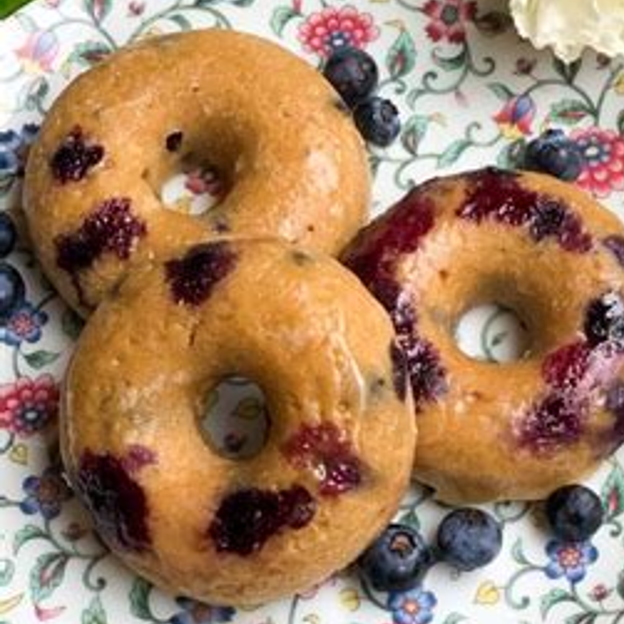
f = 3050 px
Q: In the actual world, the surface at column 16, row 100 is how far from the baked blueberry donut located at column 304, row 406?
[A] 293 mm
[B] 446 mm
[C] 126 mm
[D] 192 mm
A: C
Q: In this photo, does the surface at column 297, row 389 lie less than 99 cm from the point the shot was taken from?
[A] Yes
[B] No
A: A
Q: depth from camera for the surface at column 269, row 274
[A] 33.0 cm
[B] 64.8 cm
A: B
